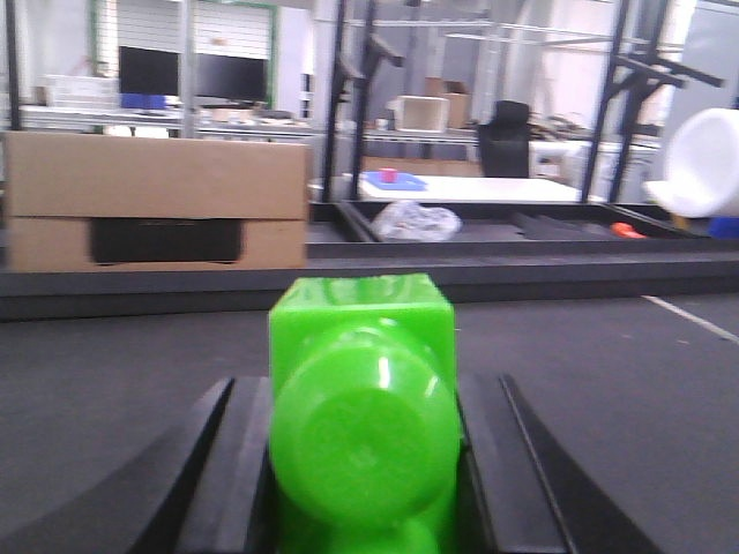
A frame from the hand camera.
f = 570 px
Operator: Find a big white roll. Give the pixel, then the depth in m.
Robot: [704, 162], 1.736 m
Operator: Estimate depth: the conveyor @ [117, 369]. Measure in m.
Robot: about 0.766 m
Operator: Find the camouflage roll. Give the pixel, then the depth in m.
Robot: camouflage roll not visible
